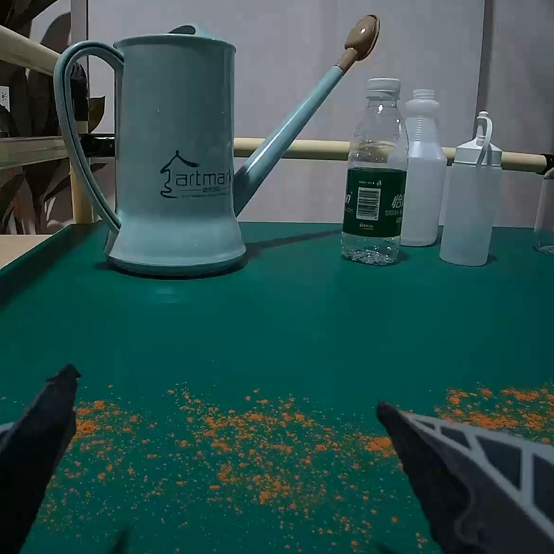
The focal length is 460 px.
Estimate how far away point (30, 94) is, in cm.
125.9
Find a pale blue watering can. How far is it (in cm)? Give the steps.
Pixel: (180, 193)
Opposite edges: (215, 37), (228, 268)
Apparent size = √((228 - 215)² + (268 - 37)²) = 231 px
Real size ≈ 20.1 cm
Distance = focal length · real size / apparent size = 460 · 20.1 / 231 = 40.0 cm
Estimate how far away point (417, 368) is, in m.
0.263
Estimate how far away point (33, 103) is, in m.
1.274
